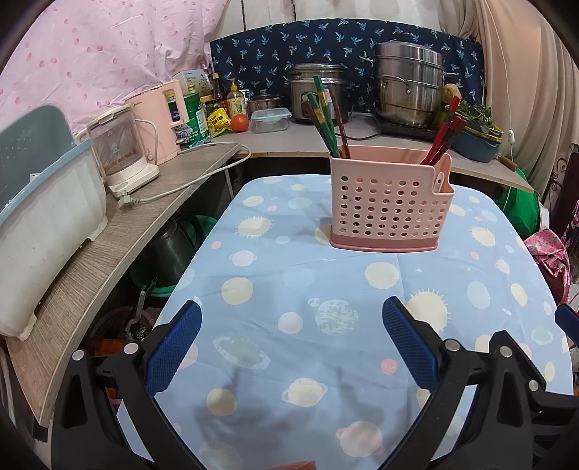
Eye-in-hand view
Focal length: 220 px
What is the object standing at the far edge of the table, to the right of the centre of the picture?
A pink perforated plastic basket

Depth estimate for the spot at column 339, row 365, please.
about 20.7 centimeters

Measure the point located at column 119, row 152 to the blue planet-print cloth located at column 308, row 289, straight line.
about 54.4 centimeters

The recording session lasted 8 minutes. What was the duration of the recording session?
8 minutes

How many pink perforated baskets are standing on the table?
One

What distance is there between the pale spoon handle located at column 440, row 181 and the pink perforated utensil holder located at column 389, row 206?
about 11.3 centimeters

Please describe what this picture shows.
The picture shows a kitchen in which a table with a blue planet-print cover holds a pink basket of red and green items, with cluttered counters behind it and to the left, and black and blue gripper parts in the foreground.

